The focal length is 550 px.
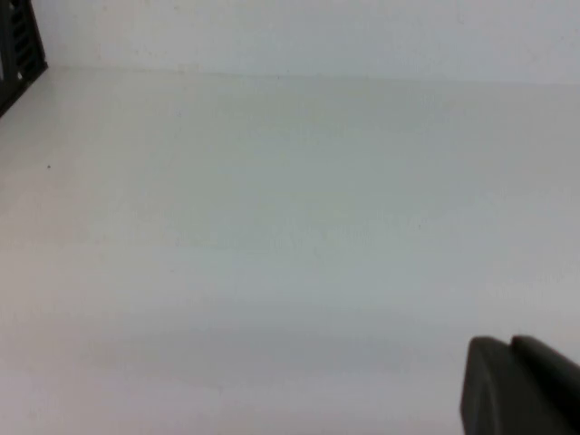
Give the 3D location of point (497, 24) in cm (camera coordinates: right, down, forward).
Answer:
(20.8, -20.4, 55.2)

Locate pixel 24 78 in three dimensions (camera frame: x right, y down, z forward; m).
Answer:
(-0.264, -0.152, 0.557)

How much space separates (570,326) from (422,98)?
0.982 ft

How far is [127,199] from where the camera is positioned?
0.418 metres

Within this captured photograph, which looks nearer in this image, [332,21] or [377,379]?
[377,379]

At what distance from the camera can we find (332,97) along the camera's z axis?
55.9 centimetres

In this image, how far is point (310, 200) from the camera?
42.4cm

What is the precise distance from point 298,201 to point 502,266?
0.500 ft

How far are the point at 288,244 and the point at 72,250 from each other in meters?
0.146

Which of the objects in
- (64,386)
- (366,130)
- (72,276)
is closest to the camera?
(64,386)

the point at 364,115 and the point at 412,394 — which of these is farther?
the point at 364,115

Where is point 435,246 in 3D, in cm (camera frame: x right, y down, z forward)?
(10.3, 1.2, 38.6)

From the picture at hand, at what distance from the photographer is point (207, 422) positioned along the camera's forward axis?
27.8 centimetres

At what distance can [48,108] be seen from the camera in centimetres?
52.7

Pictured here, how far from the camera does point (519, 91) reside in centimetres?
57.7

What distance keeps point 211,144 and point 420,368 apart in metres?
0.272

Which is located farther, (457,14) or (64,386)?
(457,14)

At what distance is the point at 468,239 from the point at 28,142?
37.2 centimetres

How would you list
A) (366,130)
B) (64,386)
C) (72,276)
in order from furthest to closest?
(366,130)
(72,276)
(64,386)

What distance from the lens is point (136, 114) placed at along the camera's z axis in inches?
20.56

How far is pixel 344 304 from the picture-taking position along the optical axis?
1.119 ft

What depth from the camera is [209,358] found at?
1.009ft

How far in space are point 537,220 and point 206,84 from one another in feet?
1.139
